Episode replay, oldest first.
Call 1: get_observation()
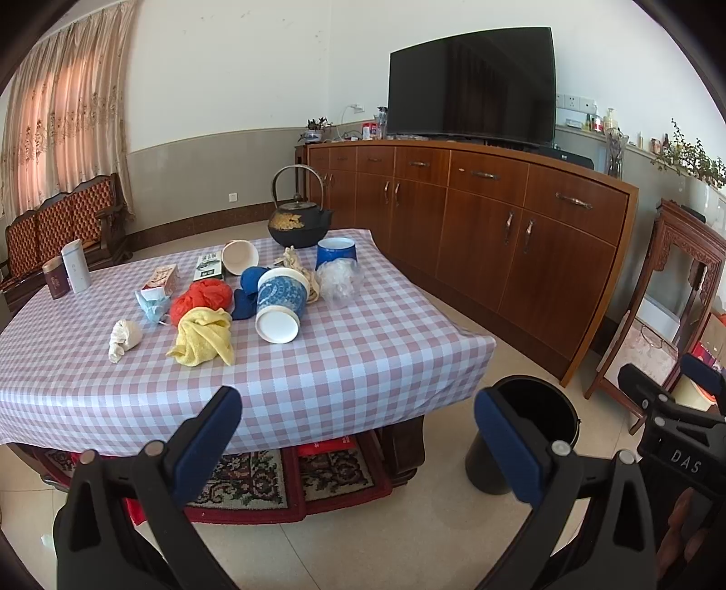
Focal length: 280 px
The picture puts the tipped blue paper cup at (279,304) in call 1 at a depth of 0.312 m.
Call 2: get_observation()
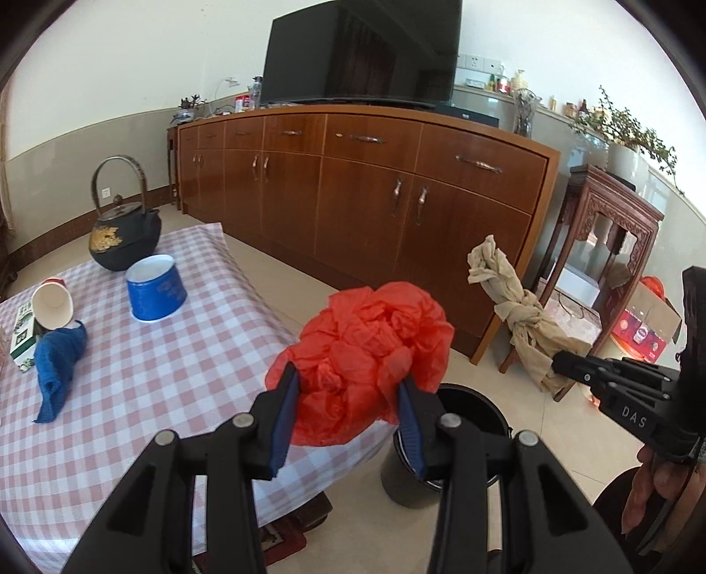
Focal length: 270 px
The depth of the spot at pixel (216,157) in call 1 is 2.126 m.
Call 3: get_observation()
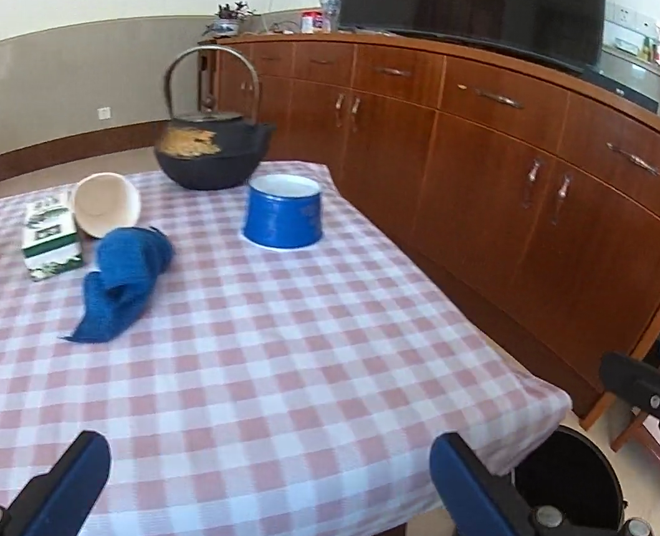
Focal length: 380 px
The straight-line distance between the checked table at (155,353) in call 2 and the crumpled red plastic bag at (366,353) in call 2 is 0.241 m.
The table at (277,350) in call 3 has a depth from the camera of 0.240 m.
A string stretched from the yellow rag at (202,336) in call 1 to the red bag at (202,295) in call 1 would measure 0.099 m.
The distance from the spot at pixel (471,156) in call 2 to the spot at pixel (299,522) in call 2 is 0.940 m.
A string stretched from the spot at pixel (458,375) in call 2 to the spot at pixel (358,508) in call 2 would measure 0.557 m.
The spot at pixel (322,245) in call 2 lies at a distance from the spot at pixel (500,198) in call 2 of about 0.728 m.
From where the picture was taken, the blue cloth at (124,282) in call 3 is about 0.230 m away.
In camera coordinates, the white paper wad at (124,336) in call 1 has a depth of 0.283 m.
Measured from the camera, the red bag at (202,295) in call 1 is 0.356 m away.
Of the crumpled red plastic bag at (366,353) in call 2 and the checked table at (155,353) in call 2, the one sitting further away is the checked table.
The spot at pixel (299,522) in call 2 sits 0.332 m from the camera.
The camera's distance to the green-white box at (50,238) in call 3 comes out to 0.265 m.
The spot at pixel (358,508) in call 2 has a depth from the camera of 0.477 m.
